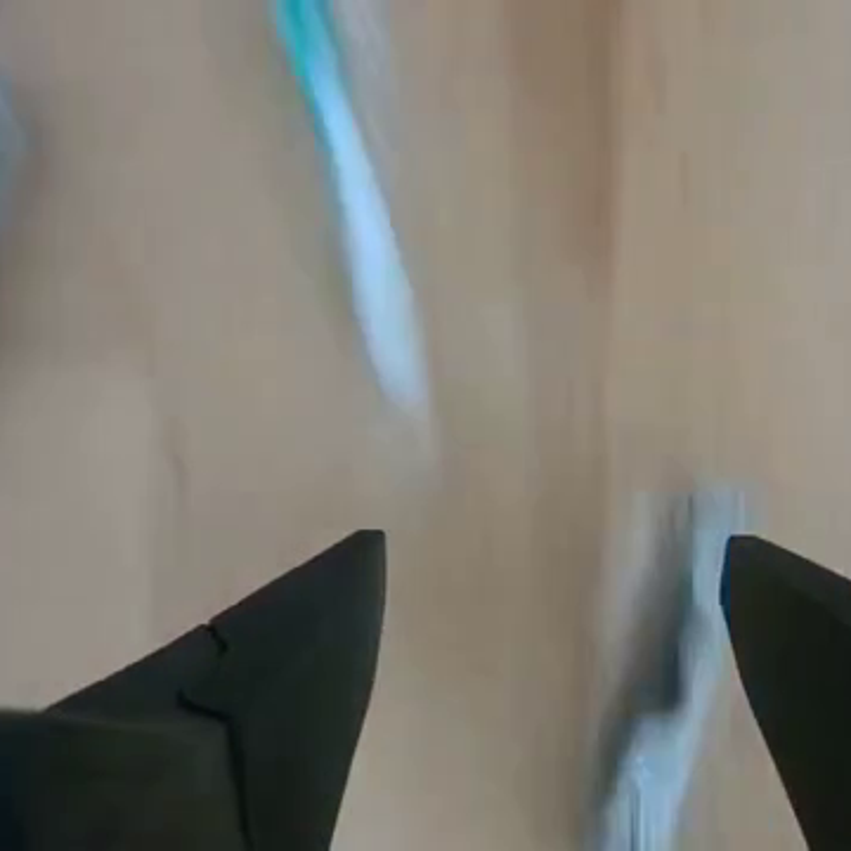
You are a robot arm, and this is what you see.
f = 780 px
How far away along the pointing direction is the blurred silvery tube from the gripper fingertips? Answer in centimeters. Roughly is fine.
Close to 3 centimeters.
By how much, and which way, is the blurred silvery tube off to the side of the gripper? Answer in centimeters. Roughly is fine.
Roughly 2 centimeters to the right for the blurred silvery tube.
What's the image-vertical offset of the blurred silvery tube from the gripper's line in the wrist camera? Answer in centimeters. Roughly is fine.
4 centimeters down.
